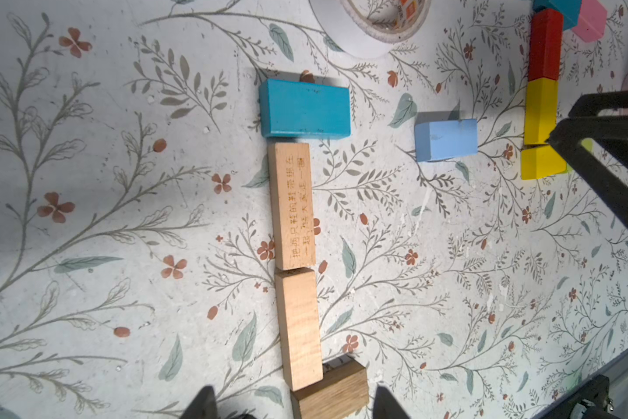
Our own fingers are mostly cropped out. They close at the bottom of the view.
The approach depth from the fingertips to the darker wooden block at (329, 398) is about 7.6 centimeters.
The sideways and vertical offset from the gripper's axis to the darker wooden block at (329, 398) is 2.6 centimeters to the right and 10.4 centimeters down.
